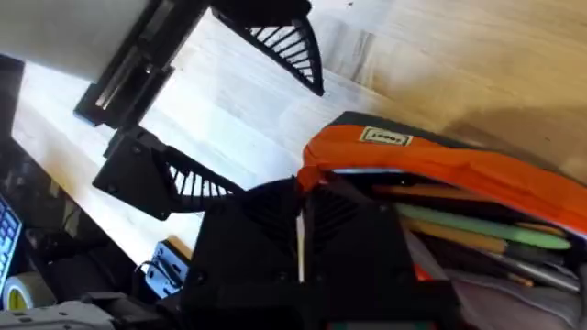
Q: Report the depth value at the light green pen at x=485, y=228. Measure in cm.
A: Approx. 24.3 centimeters
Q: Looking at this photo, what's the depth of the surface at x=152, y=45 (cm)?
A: Approx. 19.6 centimeters
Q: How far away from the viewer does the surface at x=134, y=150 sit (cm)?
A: Approx. 22.5 centimeters
